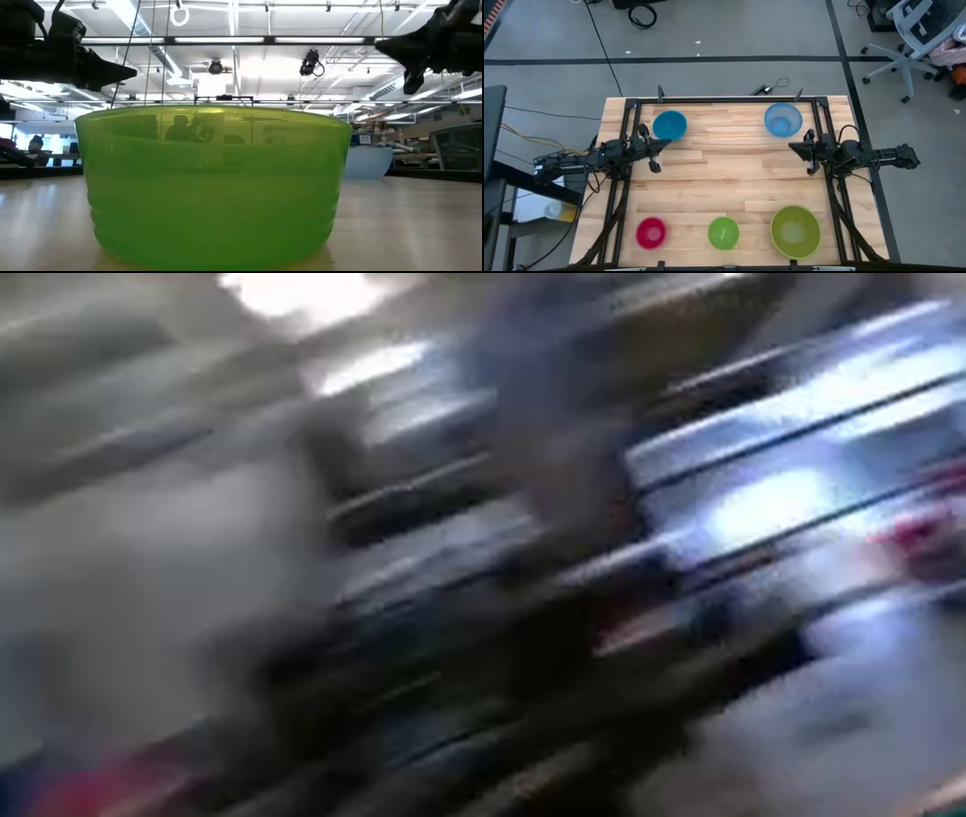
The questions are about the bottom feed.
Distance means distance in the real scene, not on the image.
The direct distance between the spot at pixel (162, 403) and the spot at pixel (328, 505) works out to 56 centimetres.
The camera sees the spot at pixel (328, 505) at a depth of 373 centimetres.
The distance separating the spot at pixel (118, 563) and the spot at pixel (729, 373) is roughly 194 centimetres.
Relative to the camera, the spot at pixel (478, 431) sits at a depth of 373 centimetres.
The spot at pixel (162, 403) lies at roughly 376 centimetres from the camera.
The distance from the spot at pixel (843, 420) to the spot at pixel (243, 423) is 185 centimetres.
